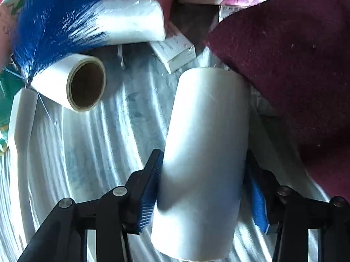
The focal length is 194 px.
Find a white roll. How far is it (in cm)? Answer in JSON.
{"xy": [203, 156], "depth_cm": 8.6}
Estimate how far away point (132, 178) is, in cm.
8.4
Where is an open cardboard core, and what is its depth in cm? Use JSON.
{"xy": [81, 83], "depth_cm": 14.7}
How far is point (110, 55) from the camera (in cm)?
16.7
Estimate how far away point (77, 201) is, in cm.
11.9
